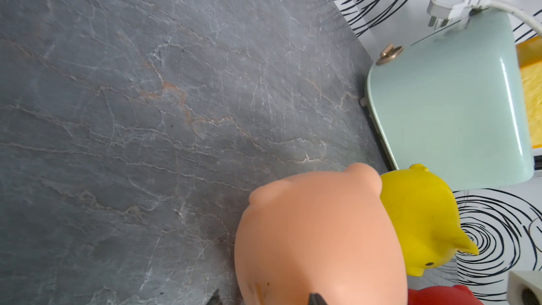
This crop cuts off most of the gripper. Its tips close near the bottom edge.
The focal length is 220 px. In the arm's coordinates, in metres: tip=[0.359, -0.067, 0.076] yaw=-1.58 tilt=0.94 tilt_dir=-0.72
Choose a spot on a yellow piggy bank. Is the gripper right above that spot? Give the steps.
Yellow piggy bank: pixel (418, 200)
Spot straight below the gripper: (195, 273)
Gap right in the image ≈ 0.212 m
Gap up in the image ≈ 0.052 m
Image right, in the arm's axes = (cos(yaw), sin(yaw)) = (cos(-1.58), sin(-1.58)) = (-0.009, -1.000)
Image up, in the arm's axes = (-sin(yaw), cos(yaw)) = (1.000, -0.009)
Move = gap right × image right + gap up × image up = 0.212 × (-0.009, -1.000) + 0.052 × (1.000, -0.009) = (0.050, -0.212) m
New position = tip + move = (0.359, -0.067) + (0.050, -0.212) = (0.409, -0.279) m
Distance to move = √(0.050² + (-0.212)²) = 0.218 m
Lined up (within 0.02 m)? 0.218 ≥ 0.02, so no
